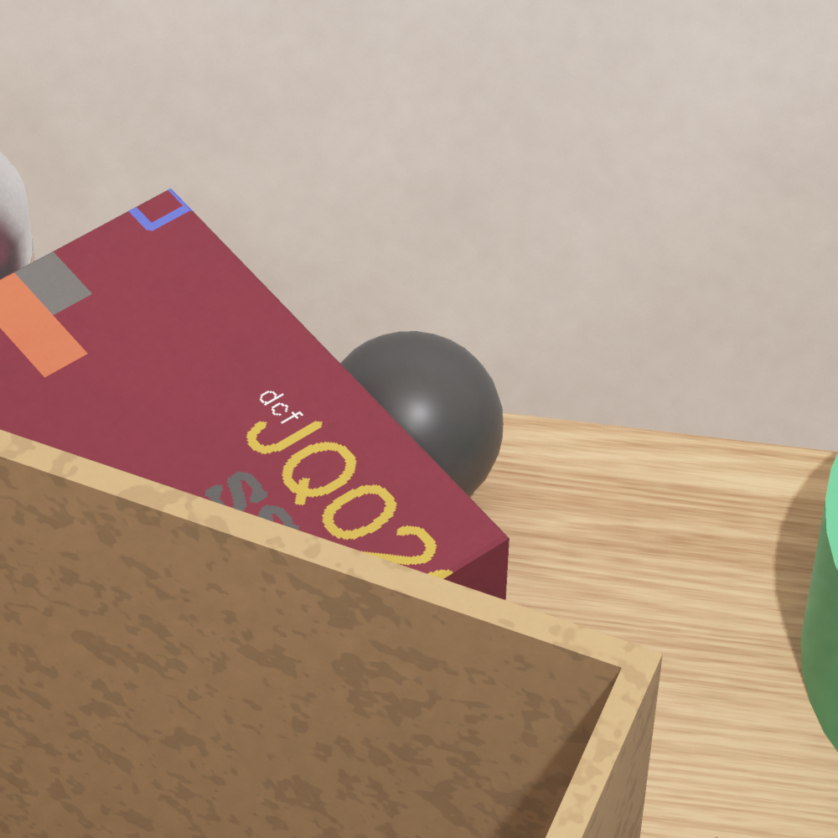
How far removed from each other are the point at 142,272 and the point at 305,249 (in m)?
0.574

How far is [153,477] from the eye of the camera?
628mm

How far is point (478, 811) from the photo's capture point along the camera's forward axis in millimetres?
470

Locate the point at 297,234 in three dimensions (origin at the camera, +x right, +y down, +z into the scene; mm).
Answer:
(-45, -68, 1226)

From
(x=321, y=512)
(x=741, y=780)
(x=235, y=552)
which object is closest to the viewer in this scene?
(x=235, y=552)

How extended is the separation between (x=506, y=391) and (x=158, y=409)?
2.127 ft

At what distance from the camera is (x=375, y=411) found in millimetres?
638

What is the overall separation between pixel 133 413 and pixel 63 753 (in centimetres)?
14.3

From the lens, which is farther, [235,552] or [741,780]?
[741,780]

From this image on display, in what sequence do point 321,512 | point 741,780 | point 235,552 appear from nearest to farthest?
point 235,552 < point 321,512 < point 741,780

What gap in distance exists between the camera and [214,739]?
48.3 centimetres

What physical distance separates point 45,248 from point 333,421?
2.073ft

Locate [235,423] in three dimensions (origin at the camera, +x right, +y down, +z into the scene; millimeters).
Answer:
(-35, 1, 636)

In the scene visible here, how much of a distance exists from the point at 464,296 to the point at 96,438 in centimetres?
61.4

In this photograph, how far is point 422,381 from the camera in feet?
2.271

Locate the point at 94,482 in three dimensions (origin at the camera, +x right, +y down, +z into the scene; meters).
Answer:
(-0.044, 0.009, 0.447)

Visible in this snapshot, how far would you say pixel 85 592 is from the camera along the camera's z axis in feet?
1.533

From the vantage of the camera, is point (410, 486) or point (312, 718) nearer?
point (312, 718)

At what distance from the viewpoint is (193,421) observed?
636 mm

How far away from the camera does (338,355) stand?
4.193 ft

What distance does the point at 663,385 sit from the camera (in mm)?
1264

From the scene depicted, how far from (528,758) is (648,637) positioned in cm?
24.8

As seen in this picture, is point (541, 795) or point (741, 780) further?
point (741, 780)
